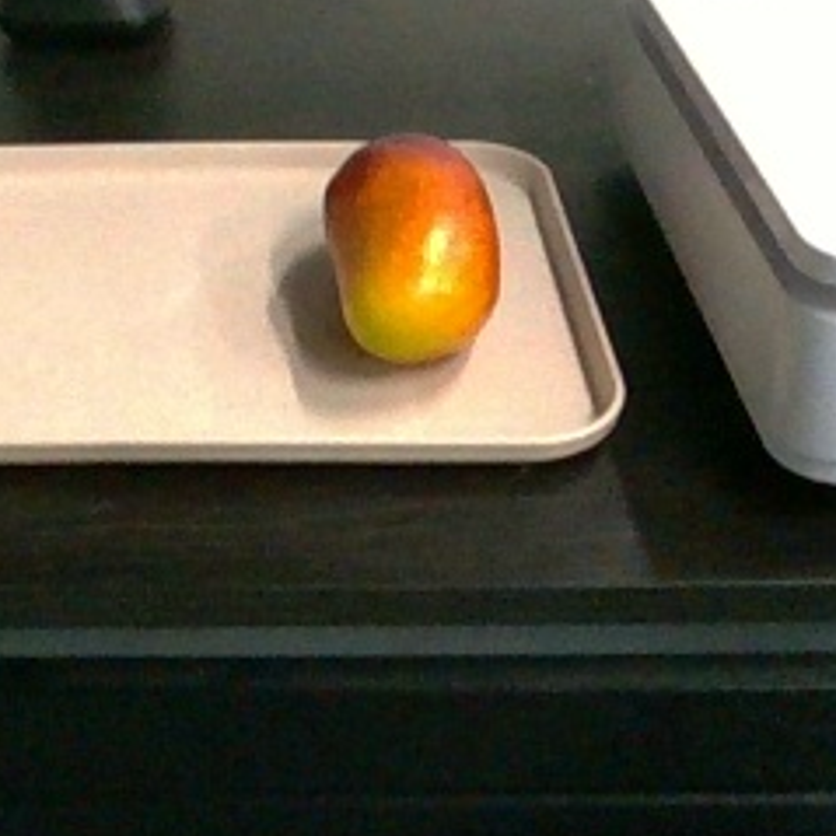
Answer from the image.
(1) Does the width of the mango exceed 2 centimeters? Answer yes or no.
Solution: Yes
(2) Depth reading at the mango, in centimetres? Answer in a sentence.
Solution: The image puts the mango at a depth of 47.1 centimeters.
